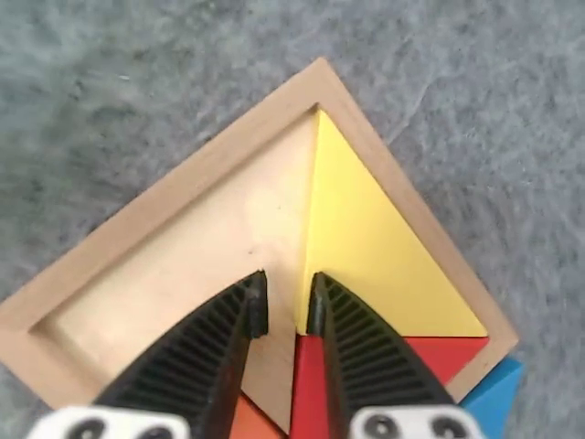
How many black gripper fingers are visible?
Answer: Two black gripper fingers are visible.
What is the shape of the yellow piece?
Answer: The yellow piece is a triangle.
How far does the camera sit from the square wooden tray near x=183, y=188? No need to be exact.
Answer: 13 cm
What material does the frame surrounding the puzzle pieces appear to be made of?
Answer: The frame appears to be made of wood.
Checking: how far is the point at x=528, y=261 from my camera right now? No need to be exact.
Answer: 16 cm
